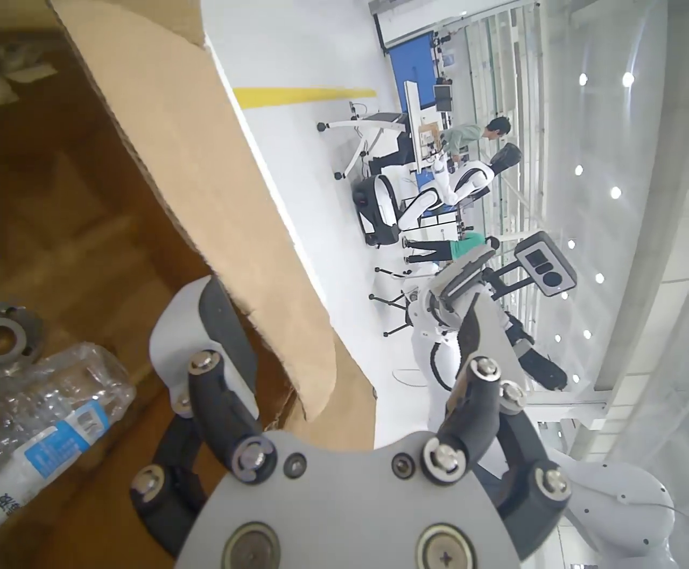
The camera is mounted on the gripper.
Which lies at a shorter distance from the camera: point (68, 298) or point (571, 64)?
Point (68, 298).
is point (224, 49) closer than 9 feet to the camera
Yes.
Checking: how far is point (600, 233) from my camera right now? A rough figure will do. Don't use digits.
Seventeen feet.
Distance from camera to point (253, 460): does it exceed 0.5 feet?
No.
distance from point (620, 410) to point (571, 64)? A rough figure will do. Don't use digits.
Twenty-four feet.
